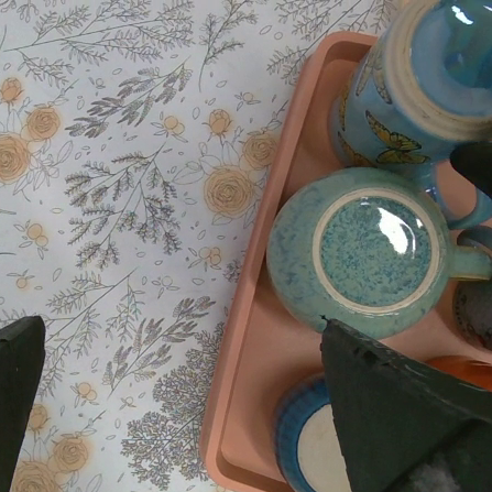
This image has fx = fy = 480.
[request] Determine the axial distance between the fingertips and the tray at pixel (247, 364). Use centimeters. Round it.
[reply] around 9 cm
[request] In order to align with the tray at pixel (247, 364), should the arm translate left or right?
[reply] right
